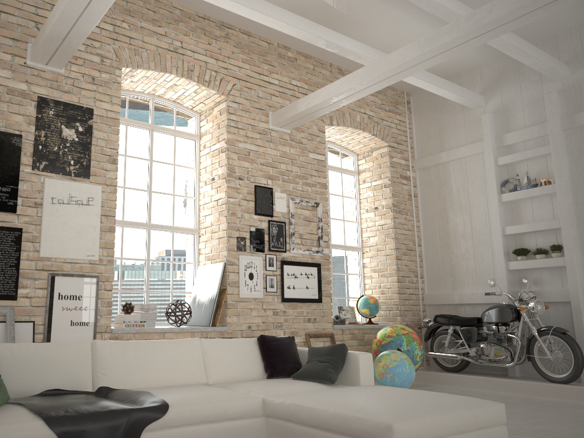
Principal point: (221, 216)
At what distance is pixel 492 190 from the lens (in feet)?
24.0

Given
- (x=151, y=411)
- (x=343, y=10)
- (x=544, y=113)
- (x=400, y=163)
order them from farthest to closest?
1. (x=400, y=163)
2. (x=544, y=113)
3. (x=343, y=10)
4. (x=151, y=411)

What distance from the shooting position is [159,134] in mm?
6689

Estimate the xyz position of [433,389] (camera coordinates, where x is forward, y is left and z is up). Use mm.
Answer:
(6844, -2843, -2334)

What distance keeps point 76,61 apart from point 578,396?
22.2 feet

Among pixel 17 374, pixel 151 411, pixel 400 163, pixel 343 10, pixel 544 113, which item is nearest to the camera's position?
pixel 151 411

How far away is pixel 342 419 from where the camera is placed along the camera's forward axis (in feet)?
9.68

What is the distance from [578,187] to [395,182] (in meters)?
2.45

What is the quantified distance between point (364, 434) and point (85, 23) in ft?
12.8

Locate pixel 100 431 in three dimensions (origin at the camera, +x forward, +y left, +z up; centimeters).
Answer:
(285, 68, -121)

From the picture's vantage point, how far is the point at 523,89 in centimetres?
727

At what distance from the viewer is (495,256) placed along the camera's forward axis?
7345mm

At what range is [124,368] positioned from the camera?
3.78 meters

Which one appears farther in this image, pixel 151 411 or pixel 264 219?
pixel 264 219

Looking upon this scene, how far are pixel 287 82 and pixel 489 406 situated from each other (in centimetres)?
510

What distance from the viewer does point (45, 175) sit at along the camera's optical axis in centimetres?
506

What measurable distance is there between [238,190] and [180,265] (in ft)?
3.99

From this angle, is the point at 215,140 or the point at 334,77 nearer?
the point at 215,140

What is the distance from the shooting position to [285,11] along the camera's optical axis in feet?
18.2

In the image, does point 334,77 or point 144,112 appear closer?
point 144,112

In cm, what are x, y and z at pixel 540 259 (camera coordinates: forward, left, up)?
(671, -421, -57)

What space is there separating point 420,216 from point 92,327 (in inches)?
227

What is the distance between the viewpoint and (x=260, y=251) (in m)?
6.42
